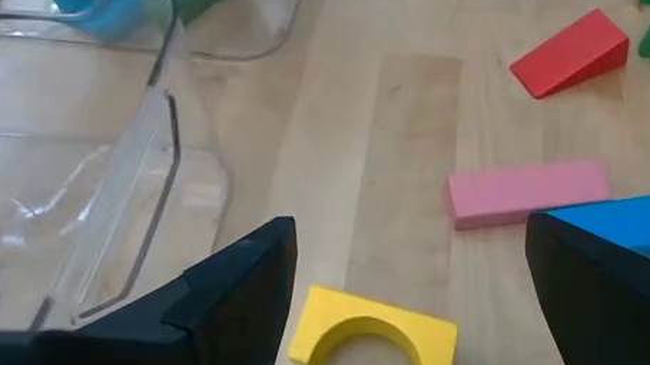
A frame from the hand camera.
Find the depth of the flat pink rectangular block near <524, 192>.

8.3 in

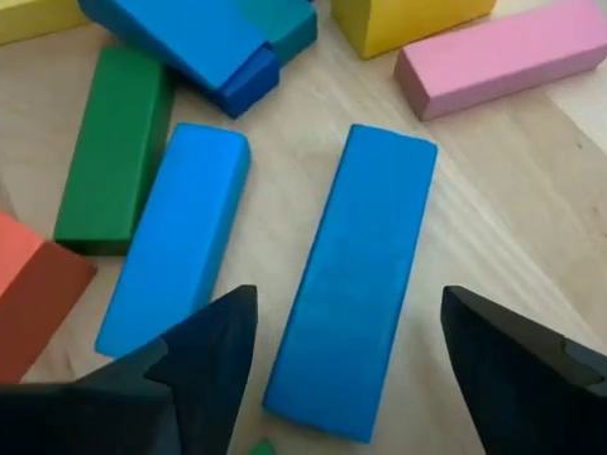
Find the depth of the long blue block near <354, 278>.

4.7 in

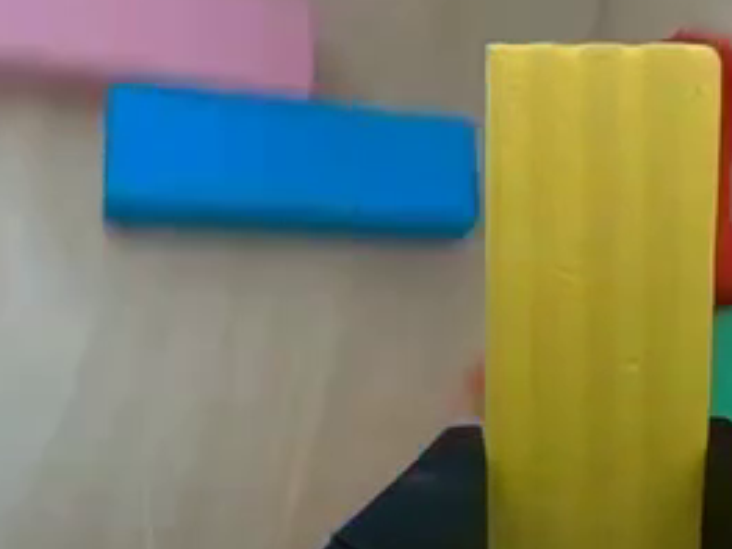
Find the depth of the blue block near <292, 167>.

7.3 in

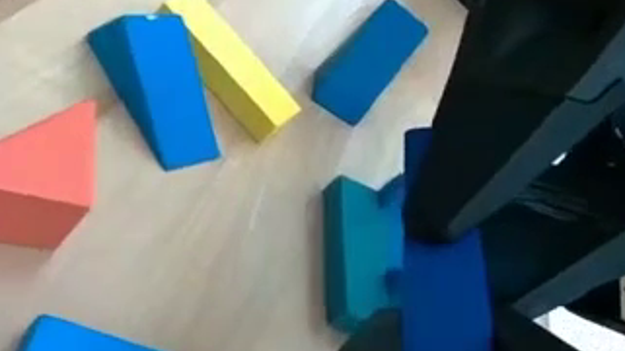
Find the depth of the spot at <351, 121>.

13.7 in

